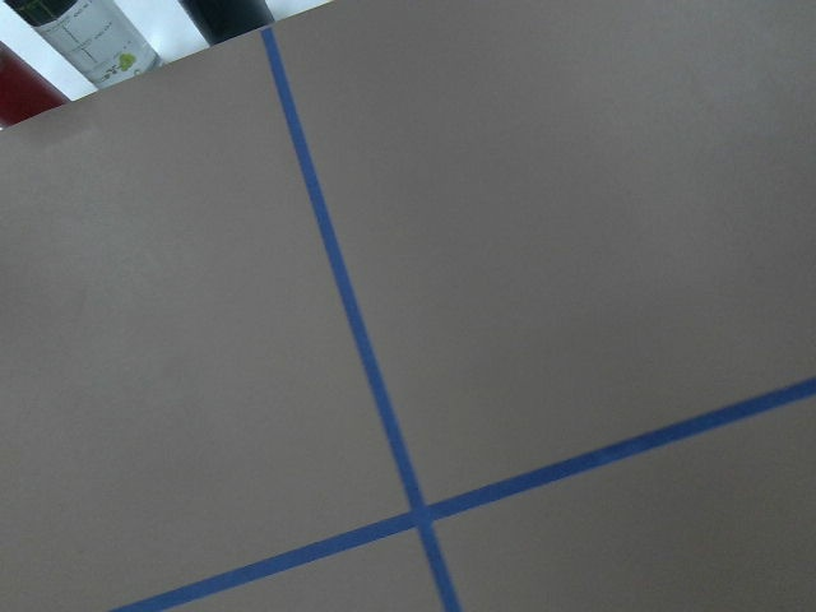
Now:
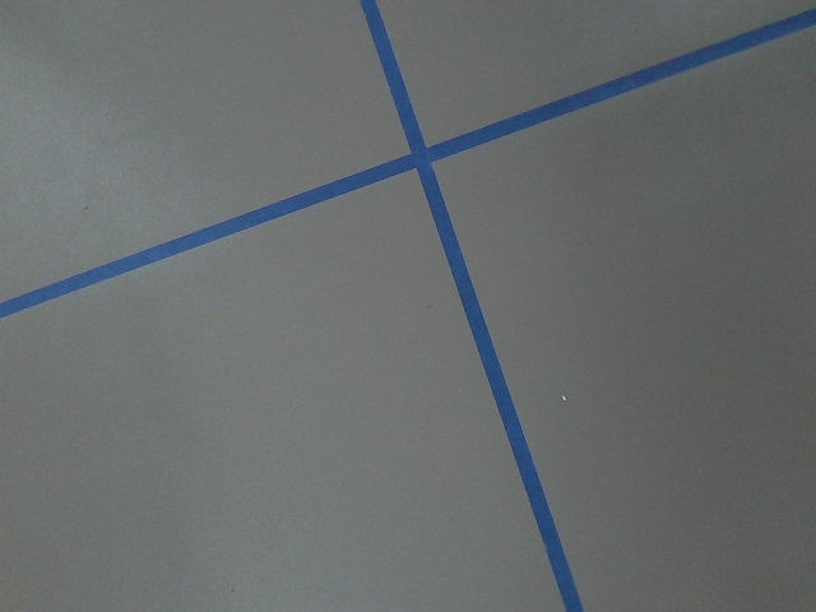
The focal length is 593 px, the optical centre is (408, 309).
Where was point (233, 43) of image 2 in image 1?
[242, 385]
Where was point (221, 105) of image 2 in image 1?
[225, 447]
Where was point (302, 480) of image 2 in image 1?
out of view
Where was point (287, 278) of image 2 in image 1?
out of view
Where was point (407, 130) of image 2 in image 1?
[407, 485]
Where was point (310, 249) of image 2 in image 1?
[303, 610]
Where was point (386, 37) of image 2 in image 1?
[389, 388]
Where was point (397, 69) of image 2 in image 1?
[398, 421]
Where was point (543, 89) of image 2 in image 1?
[544, 451]
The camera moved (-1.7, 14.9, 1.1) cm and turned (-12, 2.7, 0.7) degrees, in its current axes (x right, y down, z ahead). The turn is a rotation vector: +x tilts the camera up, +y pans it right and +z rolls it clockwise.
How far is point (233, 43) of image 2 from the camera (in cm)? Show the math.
Match in image 1: (242, 385)
Lens distortion: small
With the camera's turn undone = (242, 385) rotated by (12, -2.7, -0.7) degrees = (212, 263)
Disparity in y = 263 - 43 = 220 px
Pixels from centre = 263 - 309 = -46 px
Depth = (focal length * move down - pixels from centre * move ahead) / disparity = (593 * 14.9 - (-46) * 1.1) / 220 = (8835.7 - (-50.6)) / 220 = 8886.3 / 220 = 40.4 cm
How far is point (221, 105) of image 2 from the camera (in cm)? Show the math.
Match in image 1: (225, 447)
Lens distortion: small
With the camera's turn undone = (225, 447) rotated by (12, -2.7, -0.7) degrees = (200, 324)
Disparity in y = 324 - 105 = 219 px
Pixels from centre = 324 - 309 = 15 px
Depth = (focal length * move down - pixels from centre * move ahead) / disparity = (593 * 14.9 - 15 * 1.1) / 219 = (8835.7 - 16.5) / 219 = 8819.2 / 219 = 40.3 cm
